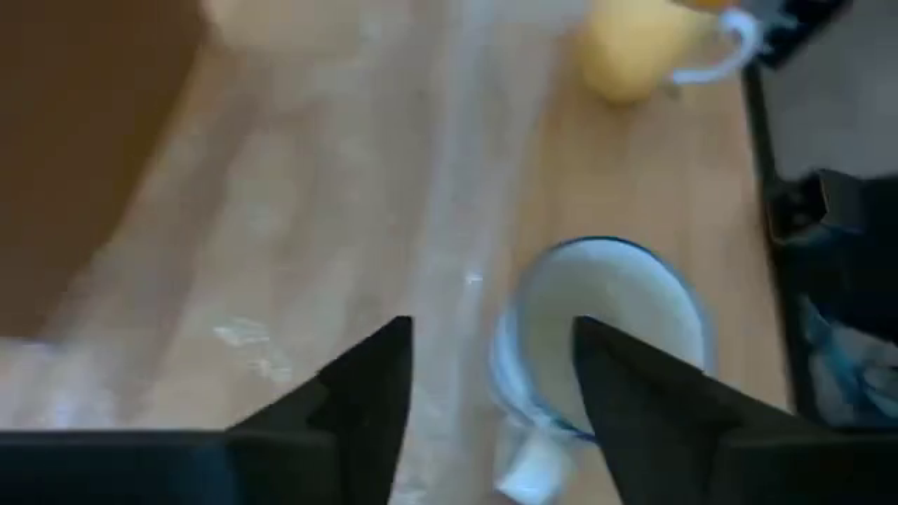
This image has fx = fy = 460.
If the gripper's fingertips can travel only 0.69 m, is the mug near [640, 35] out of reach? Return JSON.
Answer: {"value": false}
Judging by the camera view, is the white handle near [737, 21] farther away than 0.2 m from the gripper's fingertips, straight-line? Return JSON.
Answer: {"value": true}
